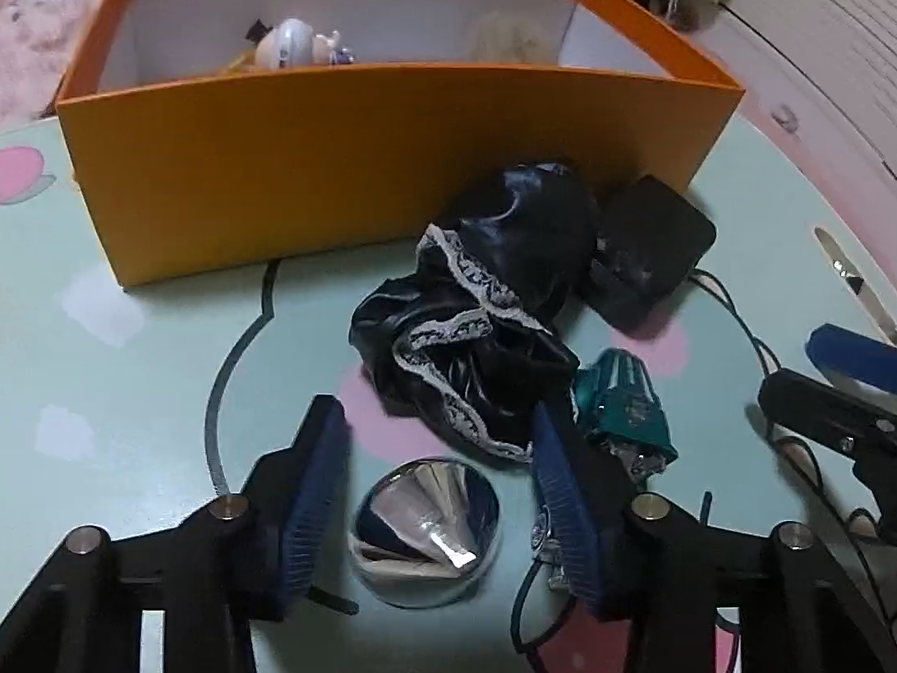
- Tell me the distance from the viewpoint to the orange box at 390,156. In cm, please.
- 13.3 centimetres
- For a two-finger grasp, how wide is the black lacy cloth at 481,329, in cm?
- 4.9 centimetres
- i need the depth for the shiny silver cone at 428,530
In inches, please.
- 3.7 inches
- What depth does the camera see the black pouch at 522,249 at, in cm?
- 12.1 centimetres
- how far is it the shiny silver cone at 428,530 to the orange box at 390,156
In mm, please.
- 93 millimetres
